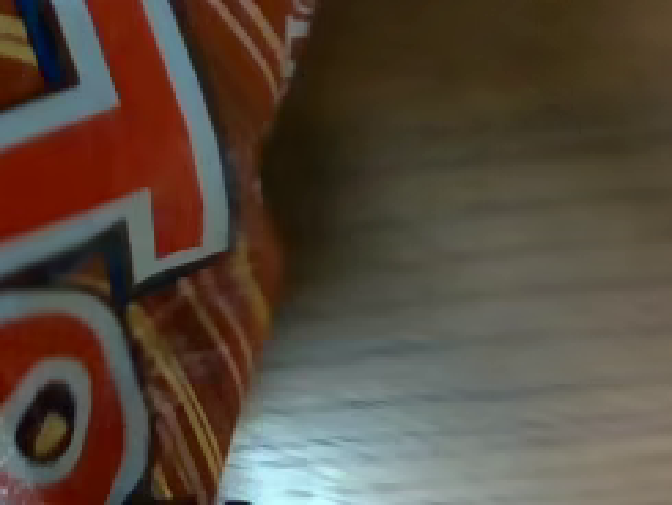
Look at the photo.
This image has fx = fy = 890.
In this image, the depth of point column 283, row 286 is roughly 4 in.
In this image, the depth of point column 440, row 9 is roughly 4 in.
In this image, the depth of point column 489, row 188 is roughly 4 in.
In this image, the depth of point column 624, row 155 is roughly 4 in.
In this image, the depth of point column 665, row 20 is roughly 4 in.
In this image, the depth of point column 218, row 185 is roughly 3 in.
